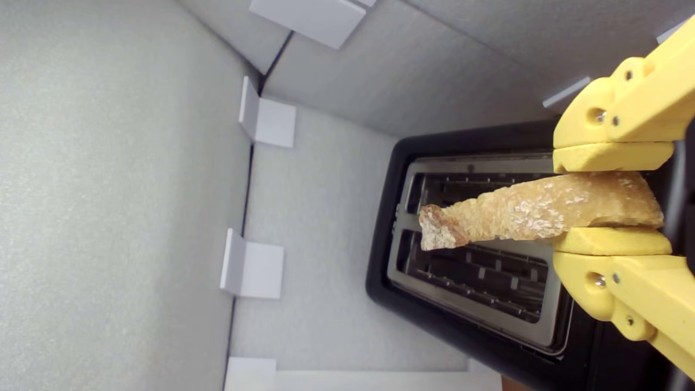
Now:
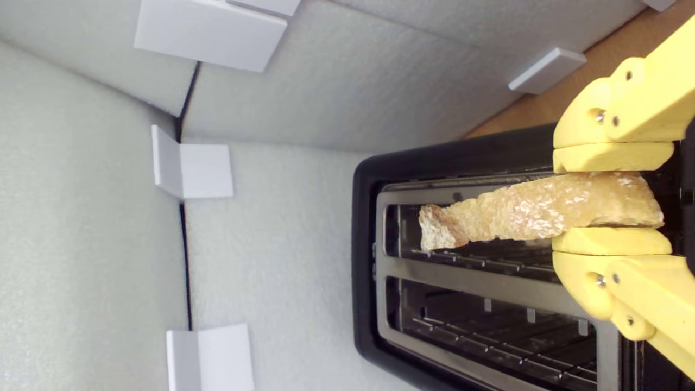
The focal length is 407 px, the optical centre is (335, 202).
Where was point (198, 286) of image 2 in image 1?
[253, 209]
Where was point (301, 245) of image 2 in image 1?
[337, 200]
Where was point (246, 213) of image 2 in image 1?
[299, 164]
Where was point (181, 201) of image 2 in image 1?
[252, 142]
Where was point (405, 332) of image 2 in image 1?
[409, 274]
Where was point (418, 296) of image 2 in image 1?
[425, 254]
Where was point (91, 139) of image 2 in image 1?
[203, 75]
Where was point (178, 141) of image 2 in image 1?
[259, 95]
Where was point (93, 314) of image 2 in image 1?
[186, 195]
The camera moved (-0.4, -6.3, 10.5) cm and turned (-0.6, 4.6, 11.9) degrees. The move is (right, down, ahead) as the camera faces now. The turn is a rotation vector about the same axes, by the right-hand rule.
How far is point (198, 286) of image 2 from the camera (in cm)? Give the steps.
Same point in image 1: (253, 209)
Lens distortion: small
Corrected for the turn = (253, 209) rotated by (0.6, -4.6, -11.9) degrees = (221, 225)
Shift in y = 225 − 286 = -61 px
Pixels from centre = 225 − 202 = 23 px
Depth = (focal length × move down − pixels from centre × move ahead) / shift = (407 × (-6.3) − 23 × 10.5) / (-61) = (-2564.1 − 241.5) / (-61) = -2805.6 / (-61) = 46.0 cm
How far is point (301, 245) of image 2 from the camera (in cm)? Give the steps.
Same point in image 1: (337, 200)
Lens distortion: small
Corrected for the turn = (337, 200) rotated by (0.6, -4.6, -11.9) degrees = (304, 199)
Shift in y = 199 − 245 = -46 px
Pixels from centre = 199 − 202 = -3 px
Depth = (focal length × move down − pixels from centre × move ahead) / shift = (407 × (-6.3) − (-3) × 10.5) / (-46) = (-2564.1 − (-31.5)) / (-46) = -2532.6 / (-46) = 55.1 cm
